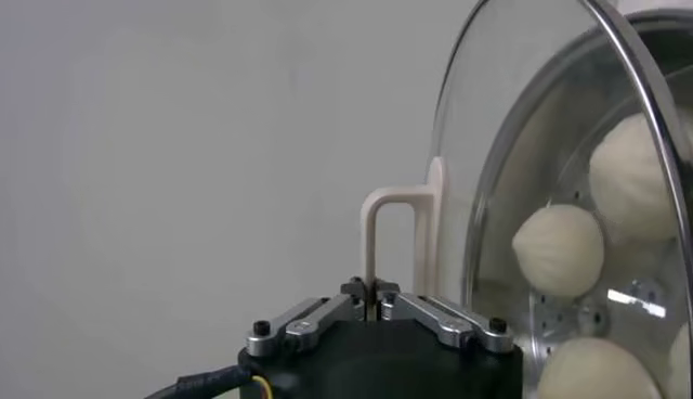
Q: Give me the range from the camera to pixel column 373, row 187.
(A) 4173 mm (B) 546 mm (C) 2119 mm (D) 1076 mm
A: B
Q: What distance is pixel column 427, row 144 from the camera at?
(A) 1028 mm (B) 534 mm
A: B
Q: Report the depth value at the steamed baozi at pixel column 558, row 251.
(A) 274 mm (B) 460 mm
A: A
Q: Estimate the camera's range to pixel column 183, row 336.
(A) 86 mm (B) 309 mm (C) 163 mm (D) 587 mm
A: D
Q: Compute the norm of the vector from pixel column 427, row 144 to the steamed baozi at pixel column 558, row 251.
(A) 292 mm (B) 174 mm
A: A
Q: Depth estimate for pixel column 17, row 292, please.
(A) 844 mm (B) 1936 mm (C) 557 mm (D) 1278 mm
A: C
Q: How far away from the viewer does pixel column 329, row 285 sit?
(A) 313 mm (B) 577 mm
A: B
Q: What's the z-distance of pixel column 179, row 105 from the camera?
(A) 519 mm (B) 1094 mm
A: A
